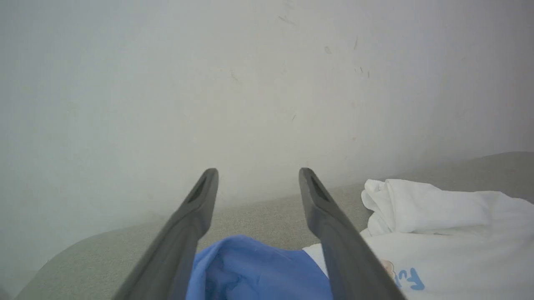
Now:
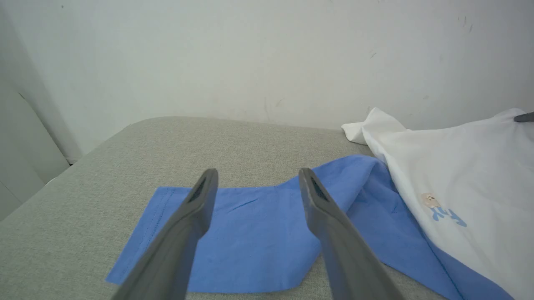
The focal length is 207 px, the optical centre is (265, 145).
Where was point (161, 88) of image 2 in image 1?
[88, 201]
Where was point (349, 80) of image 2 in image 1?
[286, 145]
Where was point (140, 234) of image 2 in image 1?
out of view
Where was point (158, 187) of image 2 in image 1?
out of view
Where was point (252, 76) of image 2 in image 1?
[189, 165]
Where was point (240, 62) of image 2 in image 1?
[172, 154]
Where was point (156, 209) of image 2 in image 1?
out of view
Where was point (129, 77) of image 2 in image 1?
[48, 197]
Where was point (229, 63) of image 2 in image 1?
[160, 157]
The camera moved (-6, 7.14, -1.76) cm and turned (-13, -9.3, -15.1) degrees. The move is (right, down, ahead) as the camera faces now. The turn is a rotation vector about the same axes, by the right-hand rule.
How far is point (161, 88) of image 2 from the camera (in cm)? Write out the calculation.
In image 1: (88, 201)
Lens distortion: small
With the camera's turn undone = (88, 201) rotated by (13, 9.3, 15.1) degrees = (139, 112)
Shift in y = 112 - 88 = 24 px
Pixels from centre = 112 - 145 = -33 px
Depth = (focal length × move down - pixels from centre × move ahead) / shift = (207 × 7.14 - (-33) × (-1.76)) / 24 = (1477.98 - 58.08) / 24 = 1419.9 / 24 = 59.2 cm
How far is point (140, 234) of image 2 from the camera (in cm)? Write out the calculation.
In image 1: out of view, so can't triangulate
Depth ≈ 19.7 cm
